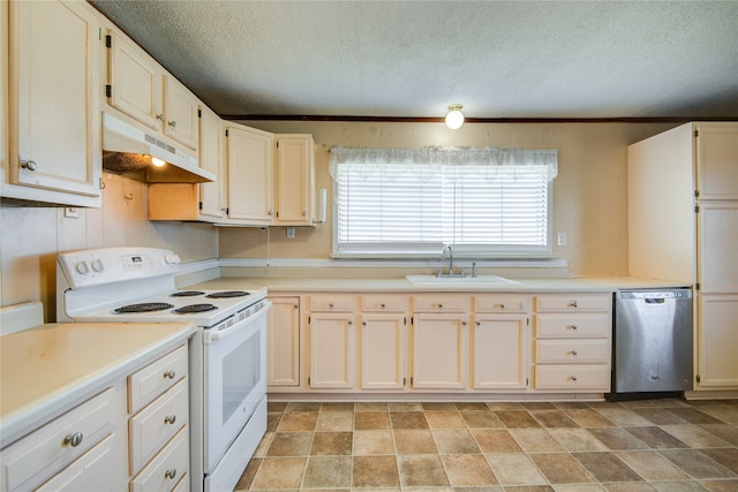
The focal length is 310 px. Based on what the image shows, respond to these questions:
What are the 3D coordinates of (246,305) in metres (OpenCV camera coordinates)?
(-0.69, 0.34, 1.74)

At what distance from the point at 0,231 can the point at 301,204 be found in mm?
1666

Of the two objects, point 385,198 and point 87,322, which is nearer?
point 87,322

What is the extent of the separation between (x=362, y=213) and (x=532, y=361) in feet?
5.94

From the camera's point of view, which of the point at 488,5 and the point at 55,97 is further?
the point at 488,5

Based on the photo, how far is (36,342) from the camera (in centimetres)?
106

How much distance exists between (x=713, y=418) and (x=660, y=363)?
41cm

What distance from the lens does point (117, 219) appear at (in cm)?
172

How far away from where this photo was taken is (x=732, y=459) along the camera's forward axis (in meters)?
1.74

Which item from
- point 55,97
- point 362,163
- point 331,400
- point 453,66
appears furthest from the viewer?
point 362,163

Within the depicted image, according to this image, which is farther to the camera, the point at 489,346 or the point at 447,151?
the point at 447,151

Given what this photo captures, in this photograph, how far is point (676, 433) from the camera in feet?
6.47

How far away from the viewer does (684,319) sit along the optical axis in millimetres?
2330

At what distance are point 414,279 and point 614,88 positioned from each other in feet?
6.80

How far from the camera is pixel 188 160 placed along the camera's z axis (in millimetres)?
1686

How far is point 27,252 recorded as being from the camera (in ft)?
4.13

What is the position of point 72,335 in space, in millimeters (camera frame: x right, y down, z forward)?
(-1097, 332, 1145)

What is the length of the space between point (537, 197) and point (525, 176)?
229 mm

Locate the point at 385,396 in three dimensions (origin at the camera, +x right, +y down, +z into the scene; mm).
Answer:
(128, 1158, 2375)

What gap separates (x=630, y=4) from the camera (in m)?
1.51

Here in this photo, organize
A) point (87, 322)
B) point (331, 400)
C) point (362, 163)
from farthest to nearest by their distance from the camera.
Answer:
point (362, 163), point (331, 400), point (87, 322)

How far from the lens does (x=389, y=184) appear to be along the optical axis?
112 inches

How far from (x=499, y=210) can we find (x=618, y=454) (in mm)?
1896
